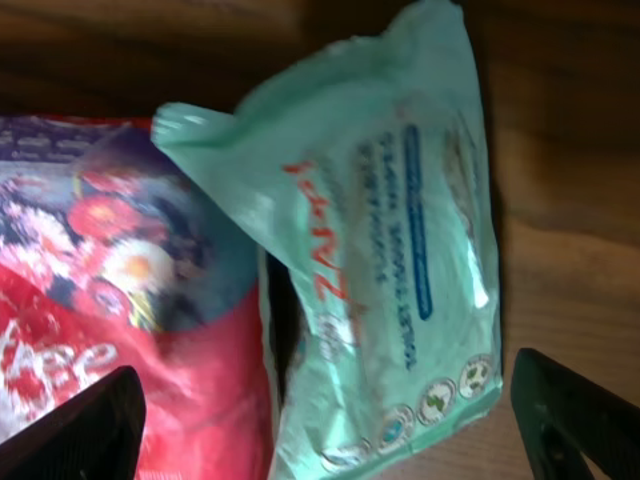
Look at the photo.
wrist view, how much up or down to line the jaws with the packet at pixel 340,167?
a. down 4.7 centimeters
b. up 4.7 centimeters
b
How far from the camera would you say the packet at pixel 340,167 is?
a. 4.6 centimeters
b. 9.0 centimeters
b
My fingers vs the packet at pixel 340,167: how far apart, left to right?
Right 0.5 centimeters
